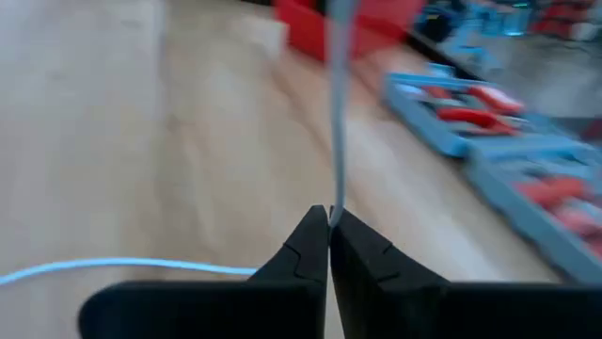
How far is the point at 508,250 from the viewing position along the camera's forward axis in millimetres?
199

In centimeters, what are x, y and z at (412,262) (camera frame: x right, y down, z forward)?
(2.4, 2.0, 6.6)

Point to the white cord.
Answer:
(339, 179)

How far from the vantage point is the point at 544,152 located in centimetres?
28.3

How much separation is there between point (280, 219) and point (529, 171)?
0.726ft

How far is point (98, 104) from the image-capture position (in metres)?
0.199

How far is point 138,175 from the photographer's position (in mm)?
165

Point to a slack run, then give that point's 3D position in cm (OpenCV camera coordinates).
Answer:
[123,268], at (-7.3, 4.1, 12.7)

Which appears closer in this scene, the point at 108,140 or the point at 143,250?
the point at 143,250

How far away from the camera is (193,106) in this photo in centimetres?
22.5

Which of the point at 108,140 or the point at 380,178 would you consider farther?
the point at 380,178

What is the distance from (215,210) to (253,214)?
20 millimetres

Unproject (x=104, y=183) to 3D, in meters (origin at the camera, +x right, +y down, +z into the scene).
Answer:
(-0.100, 0.007, 0.155)

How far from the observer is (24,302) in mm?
109

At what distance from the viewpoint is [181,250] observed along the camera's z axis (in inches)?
5.49

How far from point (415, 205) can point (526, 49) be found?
598.0 cm

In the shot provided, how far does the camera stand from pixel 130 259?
0.130m

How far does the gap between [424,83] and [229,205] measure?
0.279m

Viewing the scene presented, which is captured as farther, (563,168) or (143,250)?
(563,168)
